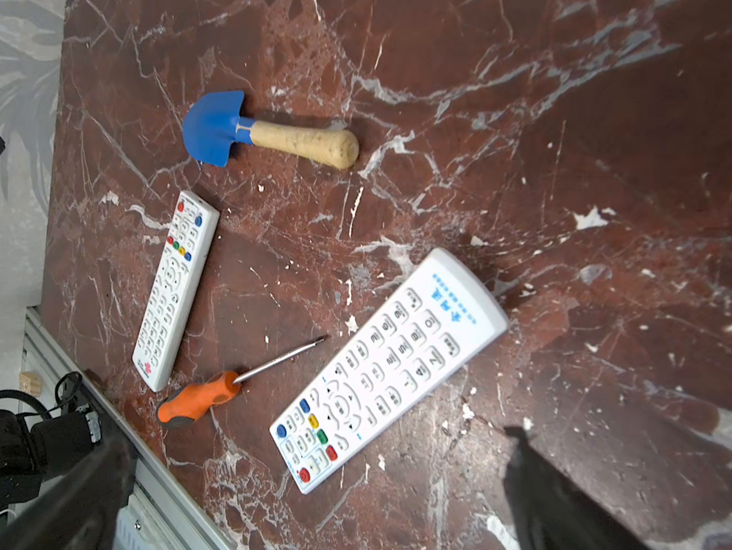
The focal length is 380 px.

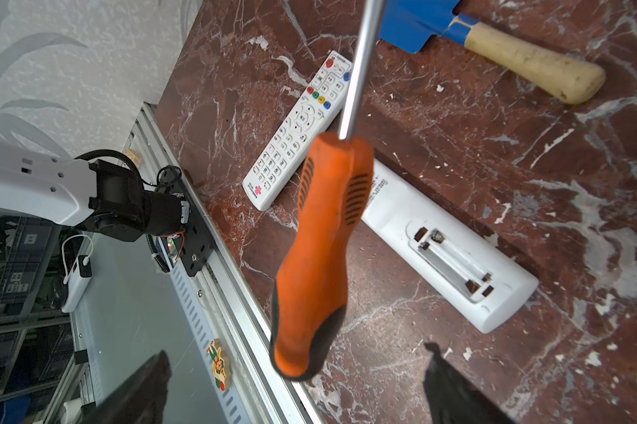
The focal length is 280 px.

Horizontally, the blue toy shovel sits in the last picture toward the right.
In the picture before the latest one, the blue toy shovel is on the left.
